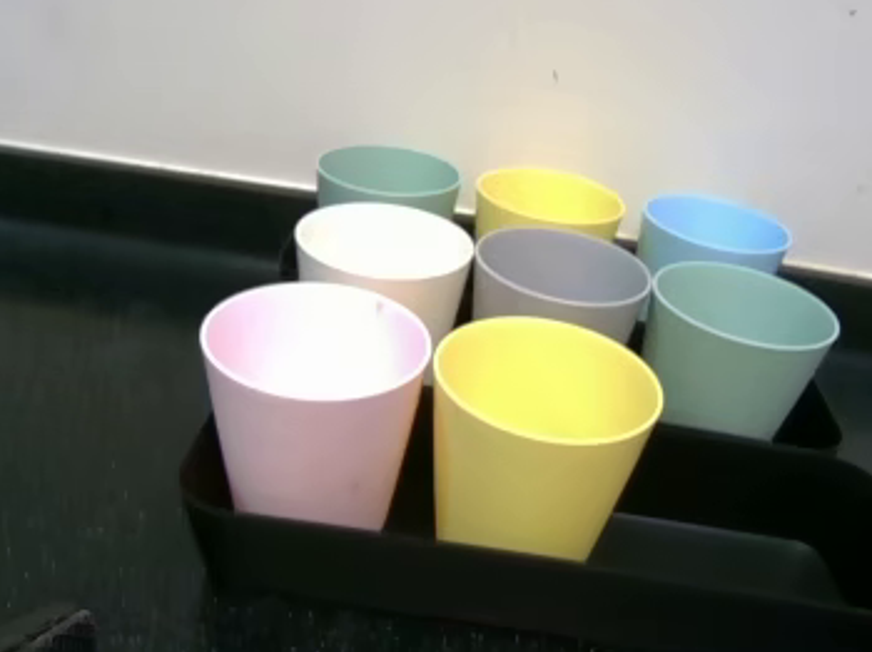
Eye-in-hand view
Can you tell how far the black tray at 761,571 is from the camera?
~13.0 inches.
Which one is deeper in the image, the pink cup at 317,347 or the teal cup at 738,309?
The teal cup.
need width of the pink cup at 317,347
~2.5 inches.
